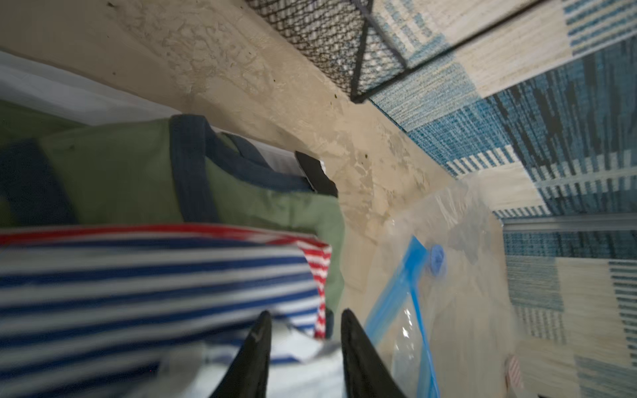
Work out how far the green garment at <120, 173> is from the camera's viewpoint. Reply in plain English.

The green garment at <120, 173> sits about 0.113 metres away.

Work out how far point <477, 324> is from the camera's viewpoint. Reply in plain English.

Point <477, 324> sits about 0.443 metres away.

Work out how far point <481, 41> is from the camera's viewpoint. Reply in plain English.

Point <481, 41> sits about 0.247 metres away.

